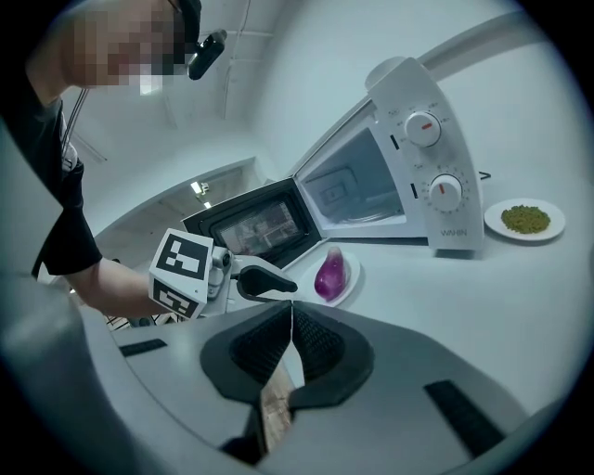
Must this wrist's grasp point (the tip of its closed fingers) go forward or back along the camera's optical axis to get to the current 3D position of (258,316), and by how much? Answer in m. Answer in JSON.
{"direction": "back", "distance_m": 0.026}

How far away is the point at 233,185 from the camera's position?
432.8cm

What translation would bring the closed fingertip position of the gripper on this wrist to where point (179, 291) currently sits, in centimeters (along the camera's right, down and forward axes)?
(-10.3, 0.1, -0.1)

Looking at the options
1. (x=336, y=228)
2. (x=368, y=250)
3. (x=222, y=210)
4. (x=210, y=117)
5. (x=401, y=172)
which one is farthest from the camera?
(x=210, y=117)

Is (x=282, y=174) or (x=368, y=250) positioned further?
(x=282, y=174)

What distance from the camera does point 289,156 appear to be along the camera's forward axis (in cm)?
199.9

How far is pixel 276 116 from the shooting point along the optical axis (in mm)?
1699

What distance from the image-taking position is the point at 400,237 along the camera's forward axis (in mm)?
235

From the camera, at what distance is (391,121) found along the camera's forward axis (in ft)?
0.42

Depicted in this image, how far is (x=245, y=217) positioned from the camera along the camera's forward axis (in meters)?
0.38

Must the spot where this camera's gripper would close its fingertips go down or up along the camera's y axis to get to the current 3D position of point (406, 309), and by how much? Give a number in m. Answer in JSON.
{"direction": "down", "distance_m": 0.034}

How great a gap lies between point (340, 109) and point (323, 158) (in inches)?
49.26

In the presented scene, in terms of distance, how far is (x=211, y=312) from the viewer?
139 mm

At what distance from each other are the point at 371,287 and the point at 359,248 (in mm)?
148

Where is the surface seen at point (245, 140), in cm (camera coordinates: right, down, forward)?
(-96.6, -184.1, 235.9)

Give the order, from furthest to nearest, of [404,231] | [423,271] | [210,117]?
1. [210,117]
2. [404,231]
3. [423,271]

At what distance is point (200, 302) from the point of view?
113 millimetres

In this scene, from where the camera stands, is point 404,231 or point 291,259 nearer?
point 404,231

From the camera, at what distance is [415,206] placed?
0.18 meters

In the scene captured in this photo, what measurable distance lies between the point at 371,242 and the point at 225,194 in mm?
5321

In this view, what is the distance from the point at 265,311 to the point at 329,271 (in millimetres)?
150

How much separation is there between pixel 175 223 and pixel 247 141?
4.13 m

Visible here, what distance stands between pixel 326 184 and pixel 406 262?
0.40 meters

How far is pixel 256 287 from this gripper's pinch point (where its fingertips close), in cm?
14.0

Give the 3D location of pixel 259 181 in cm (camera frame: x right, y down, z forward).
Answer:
(-75.8, -113.8, 283.5)

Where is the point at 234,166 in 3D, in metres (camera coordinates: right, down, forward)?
(-1.153, -1.299, 2.398)

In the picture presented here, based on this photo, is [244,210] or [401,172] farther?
[244,210]
